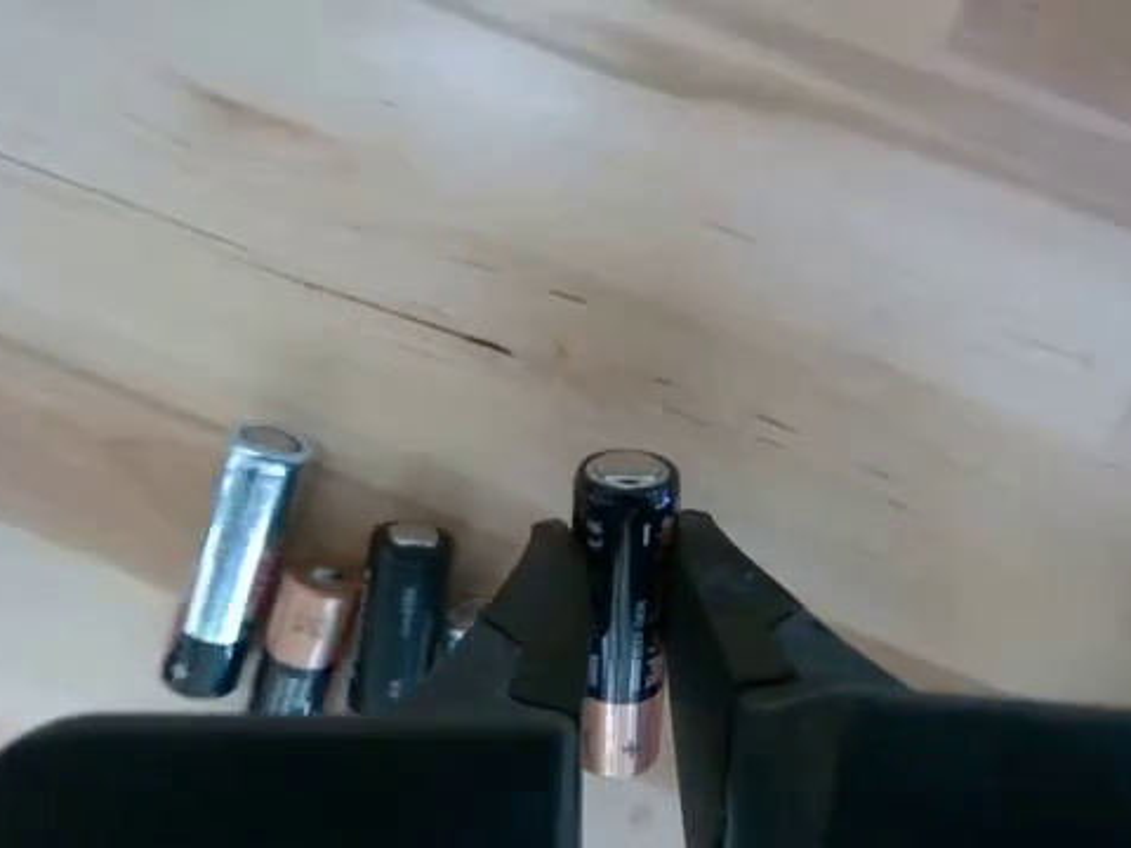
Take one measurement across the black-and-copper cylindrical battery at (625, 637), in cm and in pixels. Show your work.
Real size ~ 4.4 cm
Edges: (625, 451), (625, 776)
Size in the image = 776 - 451 = 325 px
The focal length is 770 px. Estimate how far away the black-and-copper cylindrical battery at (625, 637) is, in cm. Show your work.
Depth = focal length * real size / size in the image = 770 * 4.4 / 325 = 10.4 cm
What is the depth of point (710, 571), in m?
0.09
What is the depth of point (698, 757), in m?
0.08
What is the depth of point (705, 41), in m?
0.11
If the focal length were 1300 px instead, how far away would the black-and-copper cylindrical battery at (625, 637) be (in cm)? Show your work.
Depth = focal length * real size / size in the image = 1300 * 4.4 / 325 = 17.6 cm
